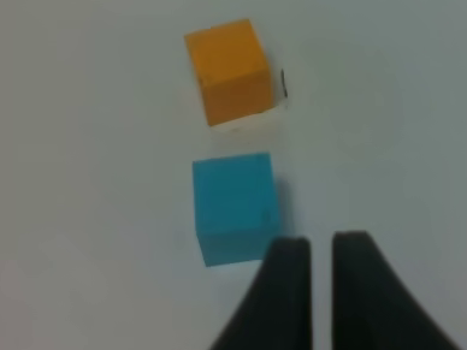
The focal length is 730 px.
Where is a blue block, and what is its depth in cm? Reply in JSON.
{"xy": [237, 224], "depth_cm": 34.7}
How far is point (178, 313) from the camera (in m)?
0.356
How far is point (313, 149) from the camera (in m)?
0.413
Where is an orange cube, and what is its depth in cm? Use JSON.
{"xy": [228, 55], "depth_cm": 40.5}
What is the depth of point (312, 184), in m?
0.399
